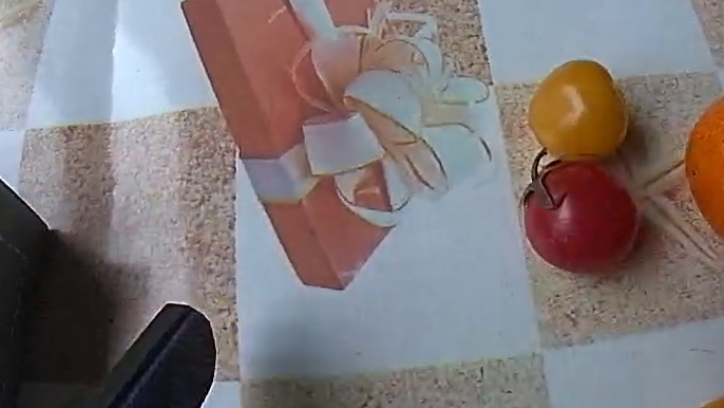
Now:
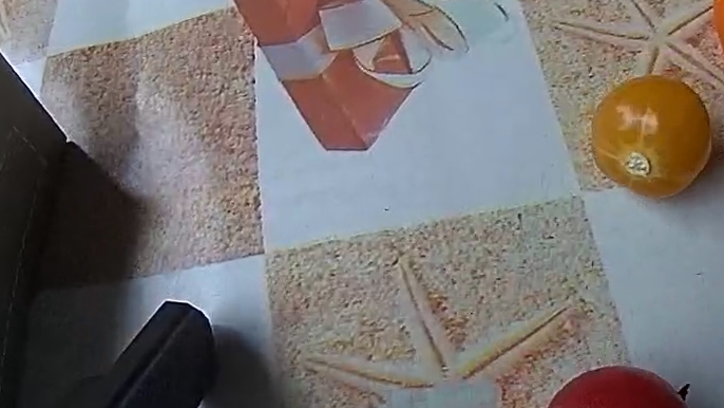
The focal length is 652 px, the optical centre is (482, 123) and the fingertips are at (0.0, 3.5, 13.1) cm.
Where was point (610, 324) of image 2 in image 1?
out of view
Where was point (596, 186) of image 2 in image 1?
[557, 344]
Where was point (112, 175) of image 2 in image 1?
[93, 275]
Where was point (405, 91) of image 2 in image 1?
[383, 230]
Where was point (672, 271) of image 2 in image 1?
out of view
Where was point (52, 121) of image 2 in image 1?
[32, 213]
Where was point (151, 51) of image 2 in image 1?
[132, 142]
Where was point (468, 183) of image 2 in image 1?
[436, 333]
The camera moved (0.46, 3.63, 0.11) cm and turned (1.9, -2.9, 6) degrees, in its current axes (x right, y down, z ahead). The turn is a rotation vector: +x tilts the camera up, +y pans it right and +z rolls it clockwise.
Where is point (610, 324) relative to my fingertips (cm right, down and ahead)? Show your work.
Match in image 1: out of view, so can't triangulate
Depth by eye ≈ 11.3 cm
Right of the camera ≈ 2.3 cm
Down from the camera ≈ 3.7 cm
Offset = (right, down, depth) - fingertips = (2.3, 3.7, 11.3) - (0.0, 3.5, 13.1) = (2.3, 0.2, -1.8) cm
Between the fingers? maybe
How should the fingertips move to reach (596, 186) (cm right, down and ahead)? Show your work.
Match in image 1: (557, 344)
Lens distortion: small
Without the rotation = (557, 344) rotated by (-1.9, 2.9, -6) degrees = (616, 359)
Shift in y = 359 - 186 = 173 px
Pixels from centre = 359 - 123 = 236 px
Depth = (focal length × move down - pixels from centre × move ahead) / shift = (652 × 3.63 - 236 × 0.11) / 173 = (2366.76 - 25.96) / 173 = 2340.8 / 173 = 13.5 cm
Right of the camera = (x - centre x) × depth / focal length = (596 - 482) × 13.5 / 652 = 2.4 cm
Down from the camera = (y - centre y) × depth / focal length = (186 - 123) × 13.5 / 652 = 1.3 cm
Offset = (right, down, depth) - fingertips = (2.4, 1.3, 13.5) - (0.0, 3.5, 13.1) = (2.4, -2.2, 0.4) cm
Between the fingers? no
